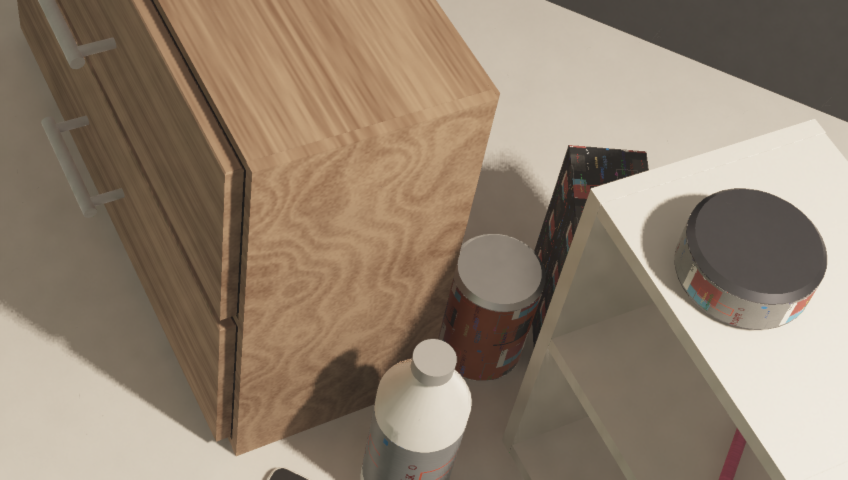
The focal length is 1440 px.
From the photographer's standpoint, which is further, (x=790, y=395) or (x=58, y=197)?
(x=58, y=197)

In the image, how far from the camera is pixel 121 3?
951 millimetres

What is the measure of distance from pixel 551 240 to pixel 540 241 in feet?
0.154

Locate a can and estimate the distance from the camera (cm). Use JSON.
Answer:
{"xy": [750, 258], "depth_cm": 83.4}

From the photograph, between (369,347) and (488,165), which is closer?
(369,347)

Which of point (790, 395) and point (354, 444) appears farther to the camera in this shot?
point (354, 444)

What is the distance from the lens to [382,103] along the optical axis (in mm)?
884

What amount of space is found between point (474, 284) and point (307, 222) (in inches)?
9.08

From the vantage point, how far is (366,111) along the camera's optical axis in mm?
878

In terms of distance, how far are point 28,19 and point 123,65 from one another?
0.326 m

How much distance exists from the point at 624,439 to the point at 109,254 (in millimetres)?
480

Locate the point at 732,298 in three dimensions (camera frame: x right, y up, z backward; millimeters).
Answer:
(177, -34, -824)

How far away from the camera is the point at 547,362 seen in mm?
1040

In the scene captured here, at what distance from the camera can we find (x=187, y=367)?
1.115 m

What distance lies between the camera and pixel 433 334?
3.632 feet

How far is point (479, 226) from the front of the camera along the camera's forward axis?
1277 millimetres

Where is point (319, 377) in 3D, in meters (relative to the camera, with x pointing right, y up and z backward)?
(-0.078, -0.103, -1.073)

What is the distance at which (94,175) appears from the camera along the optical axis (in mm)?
1224
